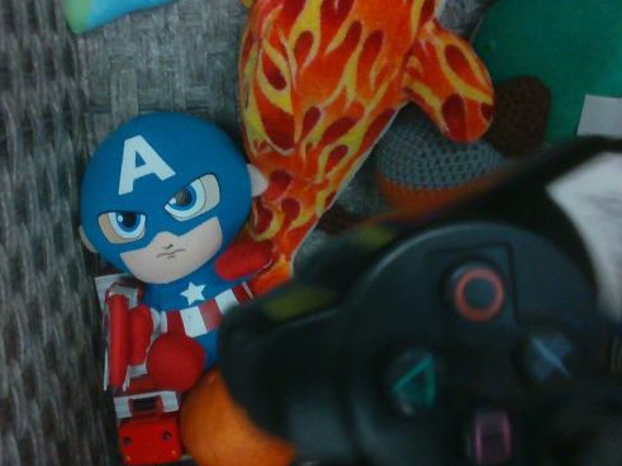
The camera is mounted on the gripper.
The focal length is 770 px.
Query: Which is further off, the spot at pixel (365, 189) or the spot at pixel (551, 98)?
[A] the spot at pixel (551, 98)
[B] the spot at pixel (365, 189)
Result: B
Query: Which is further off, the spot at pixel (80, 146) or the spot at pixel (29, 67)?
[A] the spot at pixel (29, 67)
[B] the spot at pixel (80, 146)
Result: B
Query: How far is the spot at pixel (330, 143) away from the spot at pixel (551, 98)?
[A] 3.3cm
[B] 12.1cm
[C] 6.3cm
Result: B
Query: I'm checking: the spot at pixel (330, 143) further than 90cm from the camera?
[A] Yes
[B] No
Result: B
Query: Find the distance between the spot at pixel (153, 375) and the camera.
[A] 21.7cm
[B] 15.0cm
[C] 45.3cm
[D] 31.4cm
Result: C
